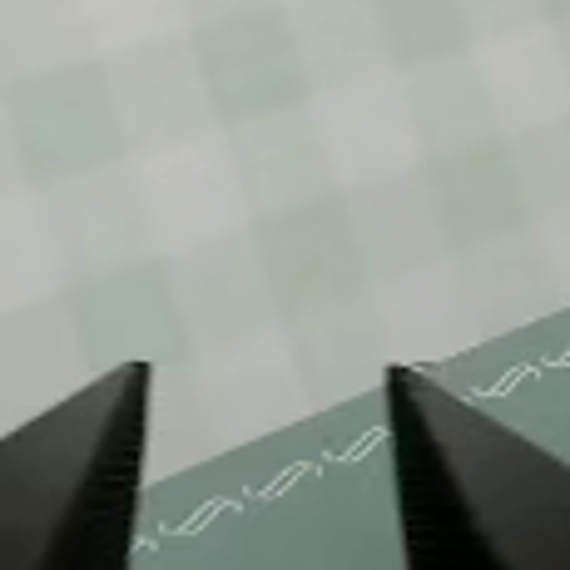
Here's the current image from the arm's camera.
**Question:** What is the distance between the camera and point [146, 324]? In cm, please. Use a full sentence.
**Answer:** Point [146, 324] is at a depth of 45.0 cm.

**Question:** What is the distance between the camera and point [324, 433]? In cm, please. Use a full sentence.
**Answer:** Point [324, 433] is at a depth of 46.9 cm.

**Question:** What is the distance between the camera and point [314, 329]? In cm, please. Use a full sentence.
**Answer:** Point [314, 329] is at a depth of 47.1 cm.

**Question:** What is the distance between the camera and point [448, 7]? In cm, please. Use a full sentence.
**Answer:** Point [448, 7] is at a depth of 49.8 cm.

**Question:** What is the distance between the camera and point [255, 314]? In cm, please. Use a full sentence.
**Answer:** Point [255, 314] is at a depth of 46.4 cm.

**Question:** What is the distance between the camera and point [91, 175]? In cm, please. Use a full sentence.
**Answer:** Point [91, 175] is at a depth of 44.6 cm.

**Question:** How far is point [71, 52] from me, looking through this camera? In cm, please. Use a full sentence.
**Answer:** Relative to the camera, point [71, 52] sits at a depth of 44.6 cm.

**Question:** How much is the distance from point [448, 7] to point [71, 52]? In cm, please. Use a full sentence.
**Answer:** The distance of point [448, 7] from point [71, 52] is about 16.1 cm.

